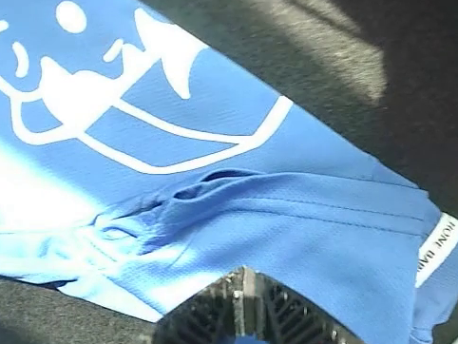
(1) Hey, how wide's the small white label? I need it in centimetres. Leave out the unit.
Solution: 1.2
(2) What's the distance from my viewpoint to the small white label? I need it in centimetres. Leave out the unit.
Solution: 18.7
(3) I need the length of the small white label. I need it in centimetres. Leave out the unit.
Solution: 3.2
